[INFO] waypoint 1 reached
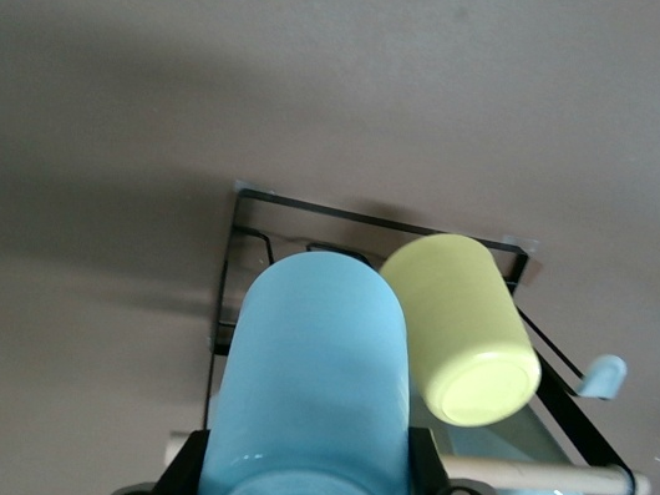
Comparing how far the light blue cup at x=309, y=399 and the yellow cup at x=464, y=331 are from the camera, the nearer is the light blue cup.
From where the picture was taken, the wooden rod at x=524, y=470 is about 0.252m away.
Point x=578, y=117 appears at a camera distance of 0.351m.
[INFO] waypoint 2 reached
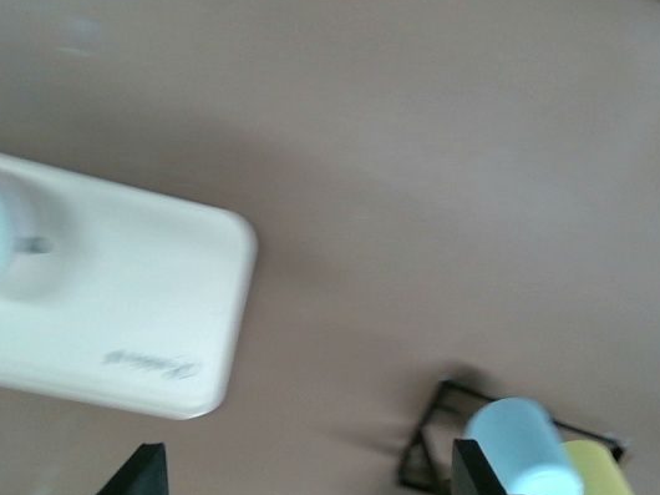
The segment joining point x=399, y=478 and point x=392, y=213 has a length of 0.297m.
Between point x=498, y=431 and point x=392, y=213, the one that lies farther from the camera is point x=392, y=213.
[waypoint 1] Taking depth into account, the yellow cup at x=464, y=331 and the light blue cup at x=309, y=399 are 0.128m apart.
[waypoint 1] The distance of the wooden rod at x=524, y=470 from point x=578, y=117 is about 0.249m.
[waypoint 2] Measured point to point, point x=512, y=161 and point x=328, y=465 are 0.375m apart.
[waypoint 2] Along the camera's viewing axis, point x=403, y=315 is 0.491m out.
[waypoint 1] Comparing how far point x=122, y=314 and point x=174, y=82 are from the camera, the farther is point x=122, y=314.
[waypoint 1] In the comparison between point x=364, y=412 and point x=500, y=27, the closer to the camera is point x=364, y=412.
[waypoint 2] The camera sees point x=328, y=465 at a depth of 0.526m.
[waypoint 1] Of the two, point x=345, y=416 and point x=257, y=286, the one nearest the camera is point x=345, y=416.
